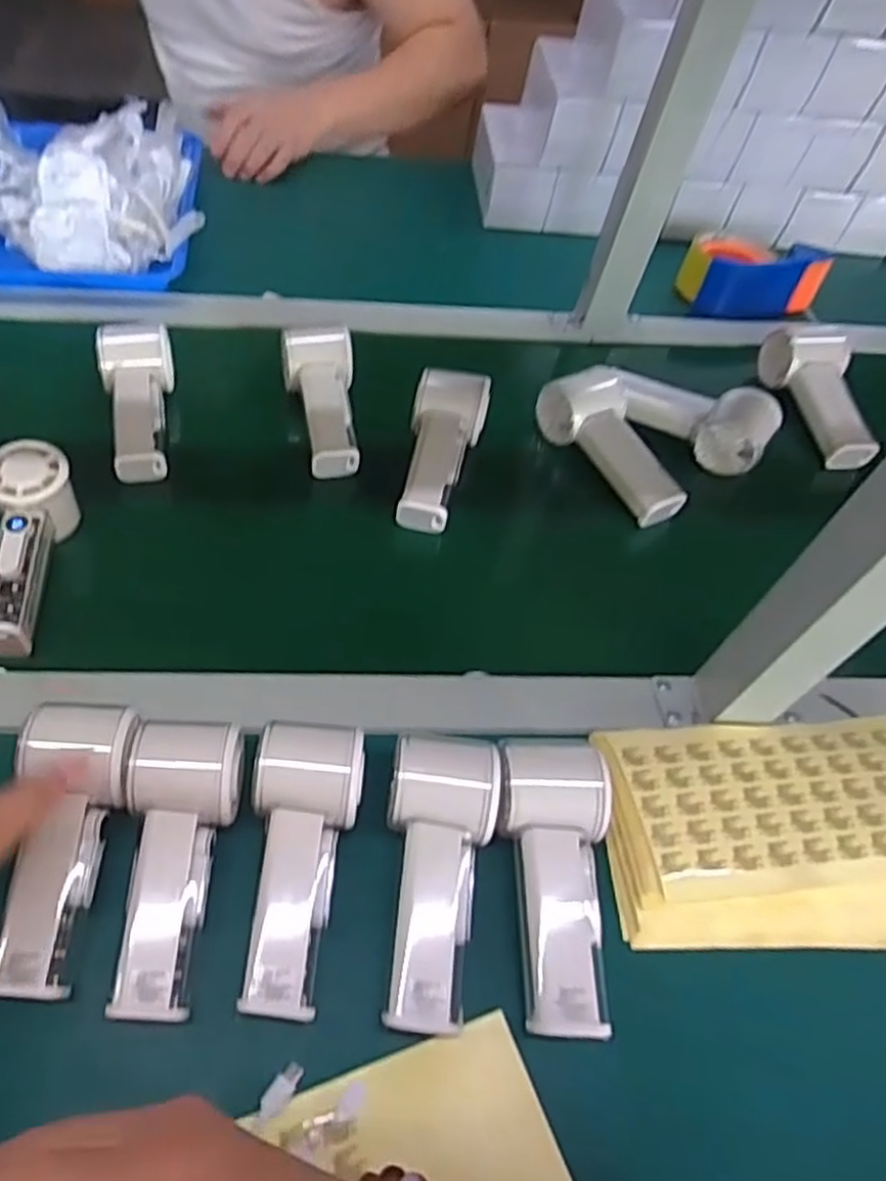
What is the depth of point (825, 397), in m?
0.649
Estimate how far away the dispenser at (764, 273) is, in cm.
79.3
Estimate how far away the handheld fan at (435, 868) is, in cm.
40.0
